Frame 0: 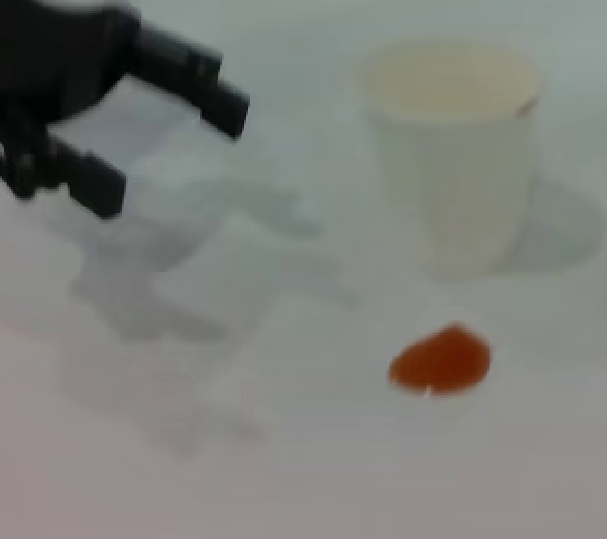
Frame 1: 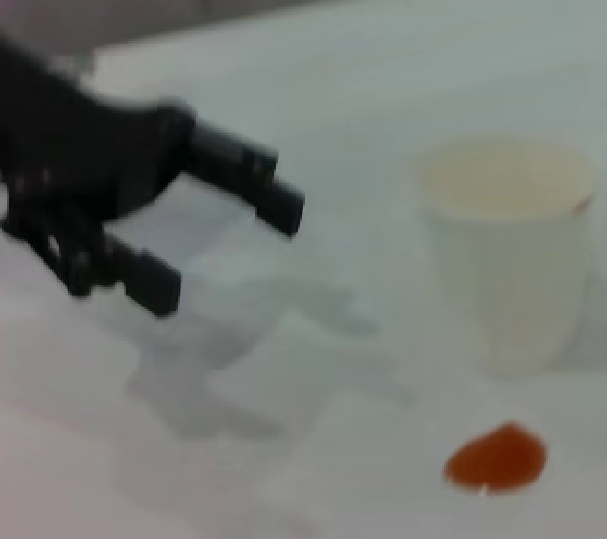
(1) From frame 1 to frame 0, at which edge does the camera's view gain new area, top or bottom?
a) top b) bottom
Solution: b
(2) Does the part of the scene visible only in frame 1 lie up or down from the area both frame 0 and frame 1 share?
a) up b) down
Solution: a
